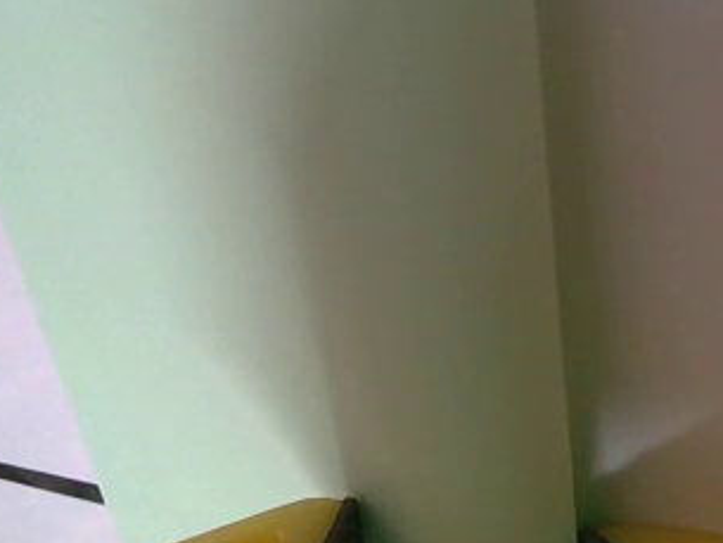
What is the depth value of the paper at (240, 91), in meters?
~0.076 m.
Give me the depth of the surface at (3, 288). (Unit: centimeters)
~12.3 cm.
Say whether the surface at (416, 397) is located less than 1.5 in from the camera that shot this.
No.
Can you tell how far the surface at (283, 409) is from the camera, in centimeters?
~9.5 cm.
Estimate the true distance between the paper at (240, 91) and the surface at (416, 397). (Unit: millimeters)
~29 mm.
